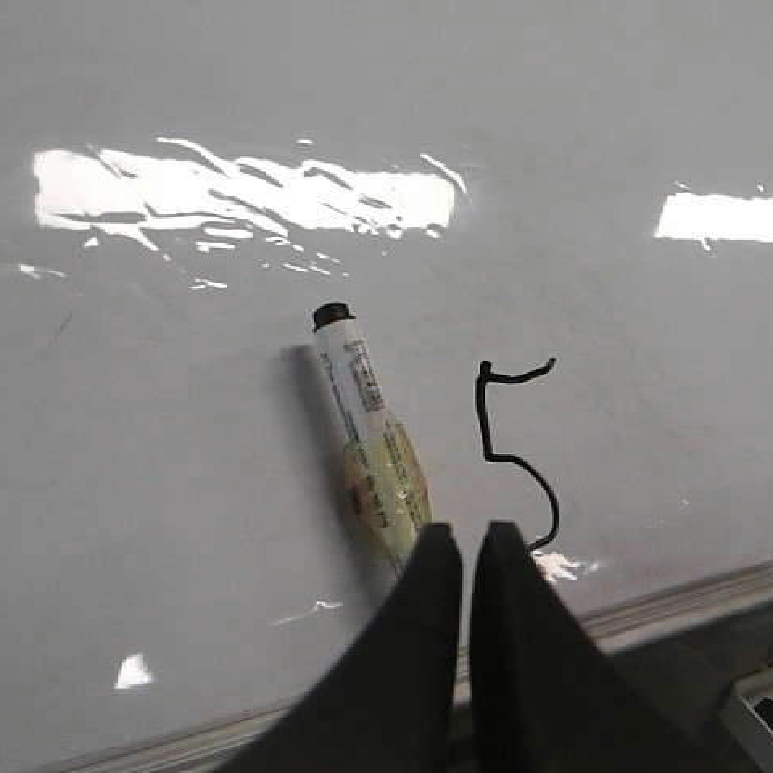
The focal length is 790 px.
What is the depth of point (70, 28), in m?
0.277
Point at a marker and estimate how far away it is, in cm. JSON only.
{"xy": [369, 437], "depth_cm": 27.4}
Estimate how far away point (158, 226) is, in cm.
27.6
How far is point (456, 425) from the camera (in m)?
0.316
